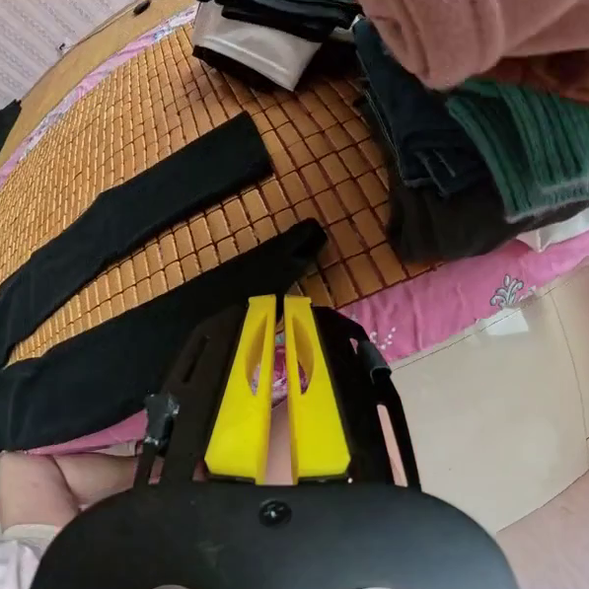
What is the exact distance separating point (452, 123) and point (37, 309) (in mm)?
596

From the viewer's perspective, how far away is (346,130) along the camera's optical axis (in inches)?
10.97

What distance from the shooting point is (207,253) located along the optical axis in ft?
0.943

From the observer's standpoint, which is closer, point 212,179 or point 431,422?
point 212,179

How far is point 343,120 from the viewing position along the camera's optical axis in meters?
0.282

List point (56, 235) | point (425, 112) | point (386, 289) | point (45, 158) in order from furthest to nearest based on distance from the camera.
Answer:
point (45, 158) > point (56, 235) > point (386, 289) > point (425, 112)

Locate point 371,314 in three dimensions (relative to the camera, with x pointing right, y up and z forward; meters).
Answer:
(0.068, -0.017, 0.240)

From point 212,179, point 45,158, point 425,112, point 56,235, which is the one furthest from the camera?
point 45,158

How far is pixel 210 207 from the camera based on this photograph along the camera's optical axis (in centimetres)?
29.8

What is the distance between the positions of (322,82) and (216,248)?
0.259 meters

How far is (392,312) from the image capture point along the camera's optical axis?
23.9 cm

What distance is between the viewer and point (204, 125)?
13.19 inches

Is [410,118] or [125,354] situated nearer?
[410,118]

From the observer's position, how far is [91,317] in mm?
314

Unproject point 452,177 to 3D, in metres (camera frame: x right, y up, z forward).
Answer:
(0.116, 0.085, 0.175)

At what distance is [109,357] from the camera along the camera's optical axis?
28.4 cm

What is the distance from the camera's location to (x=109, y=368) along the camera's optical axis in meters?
0.281

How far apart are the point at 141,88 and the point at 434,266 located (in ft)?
2.027

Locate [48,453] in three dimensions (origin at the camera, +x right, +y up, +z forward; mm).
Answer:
(-505, -331, 375)

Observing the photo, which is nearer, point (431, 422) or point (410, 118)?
point (410, 118)

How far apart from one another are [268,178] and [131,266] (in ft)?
0.662

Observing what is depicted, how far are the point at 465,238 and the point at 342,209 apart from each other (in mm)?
117

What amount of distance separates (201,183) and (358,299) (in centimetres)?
22.0
